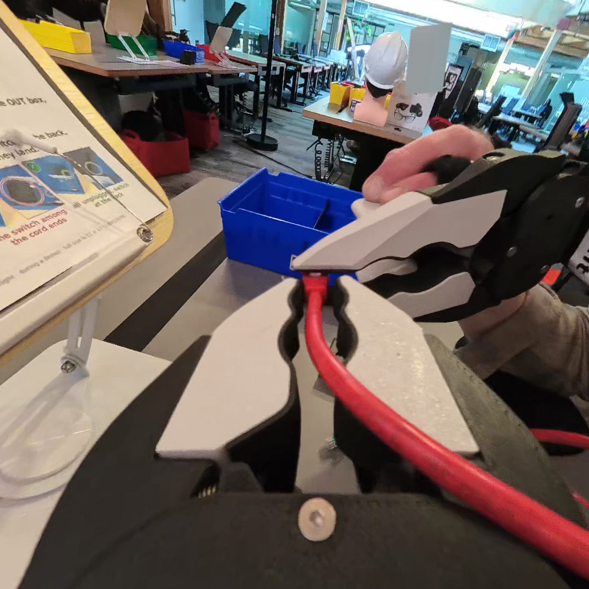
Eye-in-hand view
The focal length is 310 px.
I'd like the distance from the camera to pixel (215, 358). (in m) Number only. 0.087
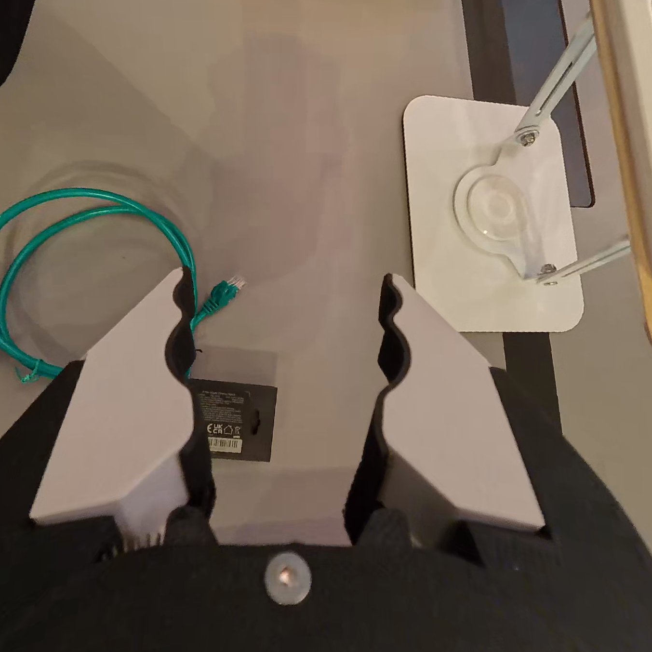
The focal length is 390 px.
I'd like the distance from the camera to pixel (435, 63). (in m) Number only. 0.387
